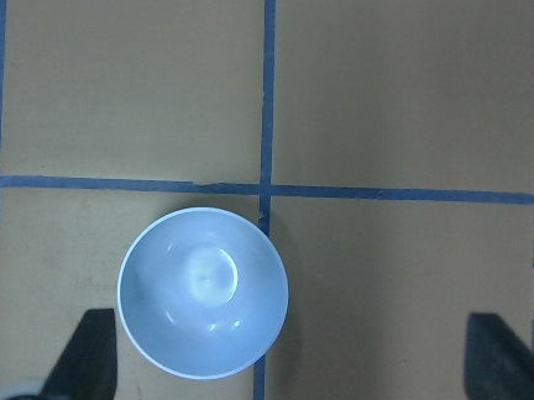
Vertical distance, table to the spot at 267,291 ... 1.7 cm
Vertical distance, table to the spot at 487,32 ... 0.0 cm
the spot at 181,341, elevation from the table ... 1.5 cm
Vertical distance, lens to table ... 51.0 cm
